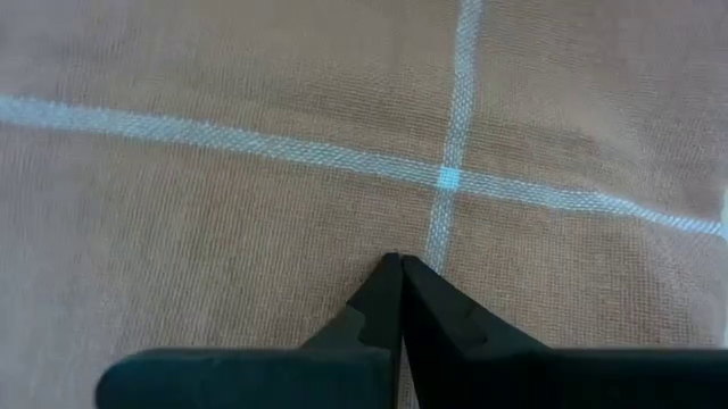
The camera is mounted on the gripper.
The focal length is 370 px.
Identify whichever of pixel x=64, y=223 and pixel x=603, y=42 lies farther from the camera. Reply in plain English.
Pixel x=603, y=42, I'd say.

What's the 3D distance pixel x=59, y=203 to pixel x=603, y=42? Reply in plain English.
Best guess: 18.5 cm.

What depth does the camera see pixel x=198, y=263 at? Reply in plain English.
Estimated at 10.9 cm.

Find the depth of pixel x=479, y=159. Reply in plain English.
Depth: 11.9 cm.

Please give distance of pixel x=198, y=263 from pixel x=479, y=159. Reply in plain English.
About 9.3 cm.

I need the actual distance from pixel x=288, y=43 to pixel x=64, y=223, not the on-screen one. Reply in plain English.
It comes to 8.7 cm.

